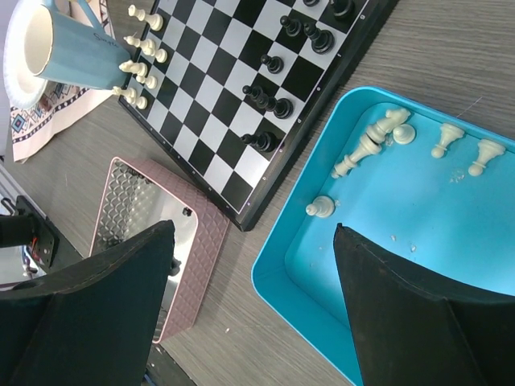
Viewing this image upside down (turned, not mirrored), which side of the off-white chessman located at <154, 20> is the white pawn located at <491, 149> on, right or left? left
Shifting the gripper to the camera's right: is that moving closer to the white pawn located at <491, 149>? yes
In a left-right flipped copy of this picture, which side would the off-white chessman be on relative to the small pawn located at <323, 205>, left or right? right
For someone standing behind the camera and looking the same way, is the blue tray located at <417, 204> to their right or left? right
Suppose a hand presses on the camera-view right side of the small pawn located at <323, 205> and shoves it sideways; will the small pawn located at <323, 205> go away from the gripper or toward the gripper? toward the gripper
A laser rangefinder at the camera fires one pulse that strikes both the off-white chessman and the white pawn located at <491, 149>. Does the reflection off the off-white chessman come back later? yes
